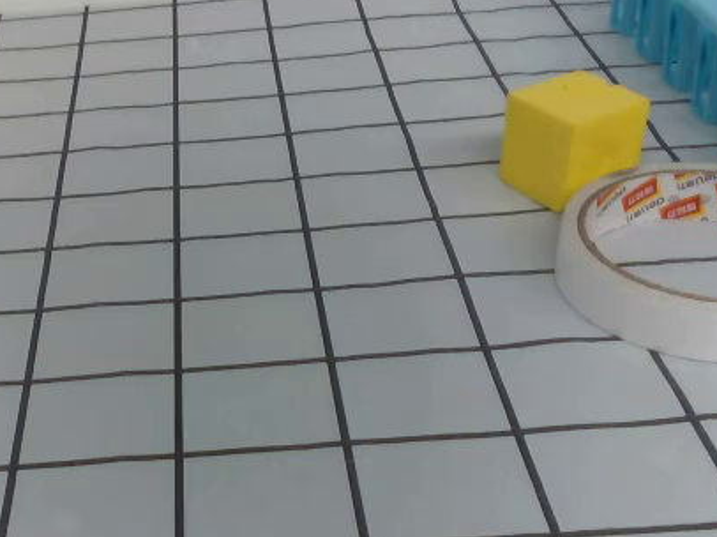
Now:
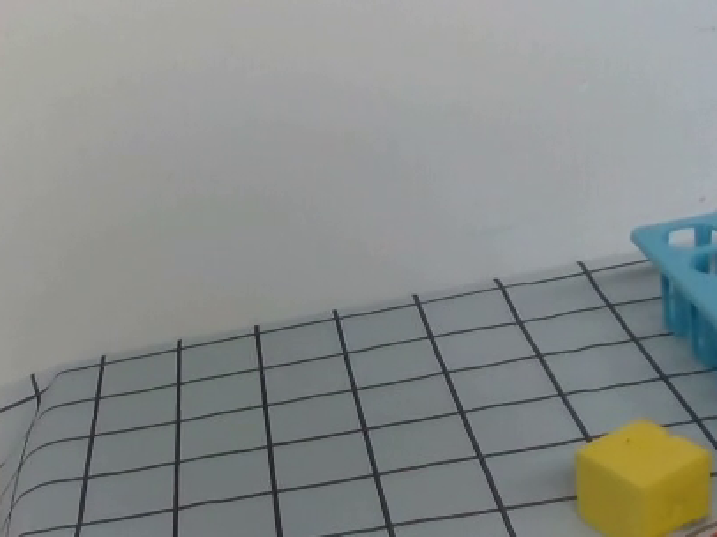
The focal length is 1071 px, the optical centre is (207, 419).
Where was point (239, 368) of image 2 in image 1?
[151, 35]
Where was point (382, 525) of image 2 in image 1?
[290, 177]
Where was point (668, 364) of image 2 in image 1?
[611, 58]
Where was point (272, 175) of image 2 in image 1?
out of view
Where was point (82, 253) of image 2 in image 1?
out of view
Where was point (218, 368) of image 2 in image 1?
[127, 34]
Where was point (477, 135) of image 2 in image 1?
out of view
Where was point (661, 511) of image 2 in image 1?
[588, 160]
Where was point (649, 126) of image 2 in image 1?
out of view
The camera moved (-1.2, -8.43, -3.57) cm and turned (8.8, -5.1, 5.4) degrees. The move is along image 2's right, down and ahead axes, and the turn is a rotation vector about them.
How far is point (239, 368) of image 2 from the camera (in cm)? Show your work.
Same point in image 1: (151, 35)
Lens distortion: small
Without the rotation = (151, 35) rotated by (-8.8, 5.1, -5.4) degrees = (220, 215)
Disparity in y = 215 − 368 = -153 px
Pixels from centre = 215 − 419 = -204 px
Depth = (focal length × move down − pixels from centre × move ahead) / disparity = (1071 × (-8.43) − (-204) × (-3.57)) / (-153) = (-9028.53 − 728.28) / (-153) = -9756.81 / (-153) = 63.8 cm
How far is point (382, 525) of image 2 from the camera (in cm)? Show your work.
Same point in image 1: (290, 177)
Lens distortion: small
Without the rotation = (290, 177) rotated by (-8.8, 5.1, -5.4) degrees = (369, 333)
Disparity in y = 333 − 525 = -192 px
Pixels from centre = 333 − 419 = -86 px
Depth = (focal length × move down − pixels from centre × move ahead) / disparity = (1071 × (-8.43) − (-86) × (-3.57)) / (-192) = (-9028.53 − 307.02) / (-192) = -9335.55 / (-192) = 48.6 cm
